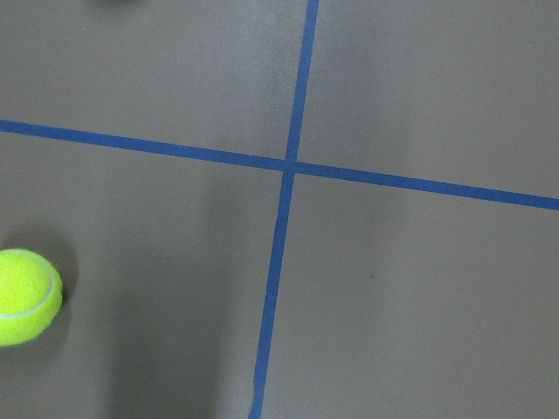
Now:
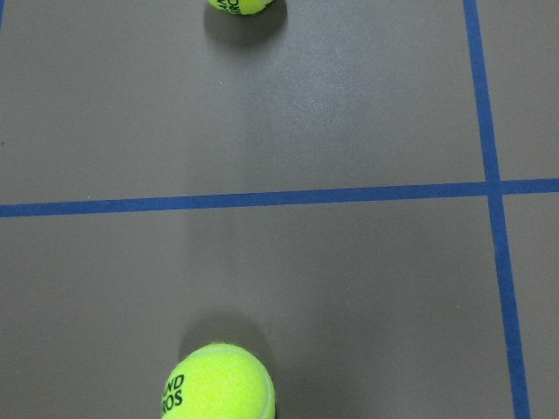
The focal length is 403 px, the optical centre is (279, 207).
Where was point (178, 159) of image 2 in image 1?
[31, 89]
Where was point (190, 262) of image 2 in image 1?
[23, 180]
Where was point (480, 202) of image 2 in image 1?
[276, 176]
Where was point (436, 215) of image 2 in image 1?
[238, 179]
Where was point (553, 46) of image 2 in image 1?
[367, 60]
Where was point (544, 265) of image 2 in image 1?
[312, 234]
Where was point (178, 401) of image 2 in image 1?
out of view
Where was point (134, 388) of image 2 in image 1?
out of view
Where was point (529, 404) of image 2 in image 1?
[273, 338]
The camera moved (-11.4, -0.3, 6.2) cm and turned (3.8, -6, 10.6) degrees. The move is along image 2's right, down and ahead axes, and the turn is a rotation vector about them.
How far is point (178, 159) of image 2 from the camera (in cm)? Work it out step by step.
In image 1: (31, 89)
Lens distortion: small
With the camera's turn undone = (31, 89) rotated by (-3.8, 6, -10.6) degrees = (75, 163)
Shift in x = 75 - 178 = -103 px
Pixels from centre = 75 - 279 = -204 px
Depth = (focal length * move right - pixels from centre * move ahead) / shift = (403 * (-11.4) - (-204) * 6.2) / (-103) = (-4594.2 - (-1264.8)) / (-103) = -3329.4 / (-103) = 32.3 cm
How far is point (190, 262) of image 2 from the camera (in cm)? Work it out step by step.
In image 1: (23, 180)
Lens distortion: small
With the camera's turn undone = (23, 180) rotated by (-3.8, 6, -10.6) degrees = (80, 249)
Shift in x = 80 - 190 = -110 px
Pixels from centre = 80 - 279 = -199 px
Depth = (focal length * move right - pixels from centre * move ahead) / shift = (403 * (-11.4) - (-199) * 6.2) / (-110) = (-4594.2 - (-1233.8)) / (-110) = -3360.4 / (-110) = 30.5 cm
